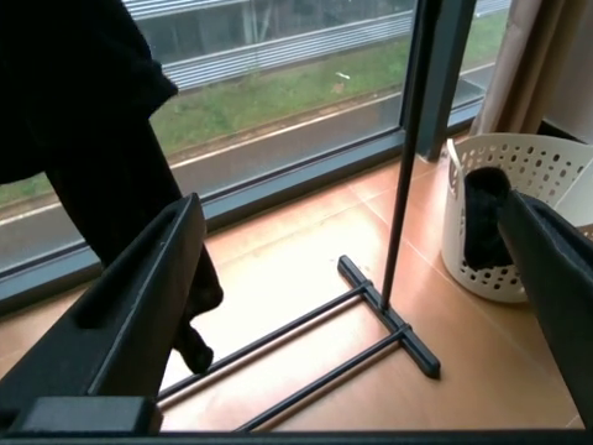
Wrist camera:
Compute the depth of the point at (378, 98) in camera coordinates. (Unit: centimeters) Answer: 144.3 centimeters.
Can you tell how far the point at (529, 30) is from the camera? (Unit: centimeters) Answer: 119.5 centimeters.
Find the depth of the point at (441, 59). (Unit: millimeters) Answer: 1289 millimeters.
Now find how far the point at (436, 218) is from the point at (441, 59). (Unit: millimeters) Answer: 517 millimeters.
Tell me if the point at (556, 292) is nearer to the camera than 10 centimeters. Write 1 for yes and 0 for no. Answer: 0
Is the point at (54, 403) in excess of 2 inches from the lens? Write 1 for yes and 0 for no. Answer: 1
